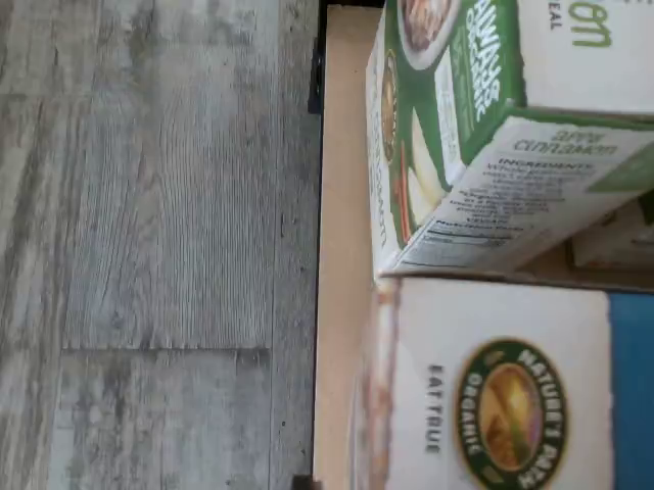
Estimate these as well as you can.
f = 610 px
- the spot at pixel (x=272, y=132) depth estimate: 44 cm
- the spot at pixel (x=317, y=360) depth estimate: 32 cm
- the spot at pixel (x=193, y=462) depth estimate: 38 cm
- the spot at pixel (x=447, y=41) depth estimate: 18 cm
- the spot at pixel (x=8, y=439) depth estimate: 38 cm
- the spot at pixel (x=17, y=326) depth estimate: 39 cm
